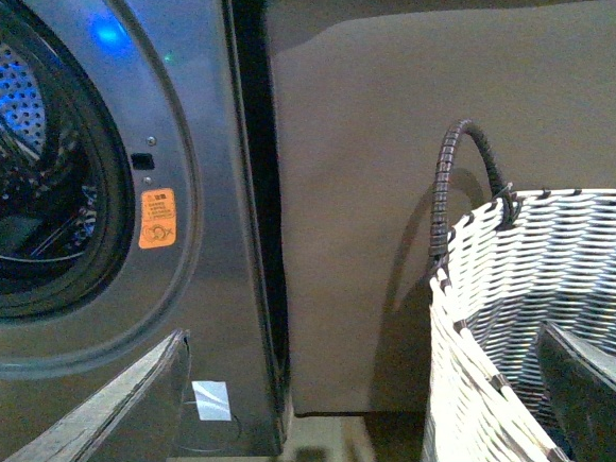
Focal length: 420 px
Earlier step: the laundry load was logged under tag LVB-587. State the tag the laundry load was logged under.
The laundry load was logged under tag LVB-587.
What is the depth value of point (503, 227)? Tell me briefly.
Point (503, 227) is at a depth of 37.9 cm.
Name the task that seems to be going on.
Doing laundry
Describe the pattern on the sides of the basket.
The basket has a woven pattern of white strips broken up by thin dark lines.
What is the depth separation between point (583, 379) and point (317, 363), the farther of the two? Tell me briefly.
Relative to the camera, point (317, 363) is deeper than point (583, 379) by 45.4 cm.
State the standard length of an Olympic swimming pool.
An Olympic swimming pool is 50 metres long.
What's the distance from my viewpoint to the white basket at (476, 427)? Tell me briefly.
The camera sees the white basket at (476, 427) at a depth of 21.7 cm.
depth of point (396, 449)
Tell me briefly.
Point (396, 449) appears at a camera distance of 57.9 cm.
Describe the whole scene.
A front-loading machine with a round, open drum stands on the left, its metal surface looking grey. On the right is a woven basket in white and dark tones with a dark braided handle. Parts of the gripper show at the lower left and right edges.
